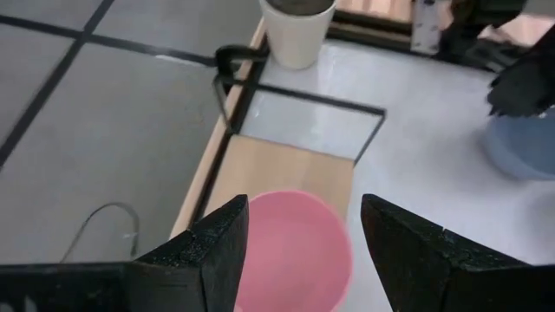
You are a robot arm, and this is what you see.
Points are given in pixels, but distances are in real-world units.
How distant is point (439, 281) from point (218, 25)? I'd say 6.3 feet.
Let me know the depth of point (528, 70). Looks like 1.2 feet.
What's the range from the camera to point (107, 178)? Depth: 4.4 feet.
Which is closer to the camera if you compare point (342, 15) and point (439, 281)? Point (439, 281) is the nearer one.
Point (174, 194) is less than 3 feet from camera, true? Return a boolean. False
